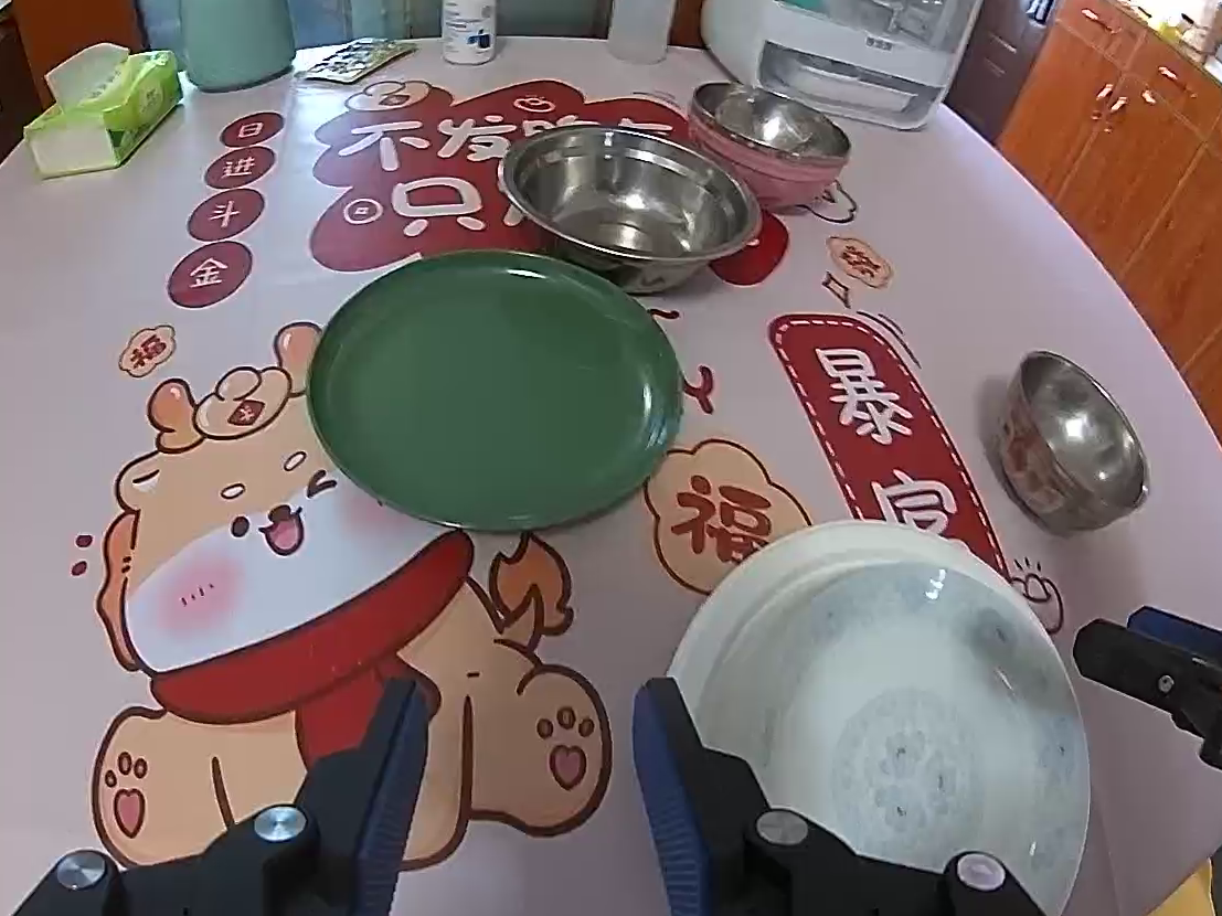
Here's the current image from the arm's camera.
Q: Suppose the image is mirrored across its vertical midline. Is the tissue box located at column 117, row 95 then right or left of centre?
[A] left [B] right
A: B
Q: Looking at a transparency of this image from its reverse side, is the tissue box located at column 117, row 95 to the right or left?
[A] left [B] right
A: B
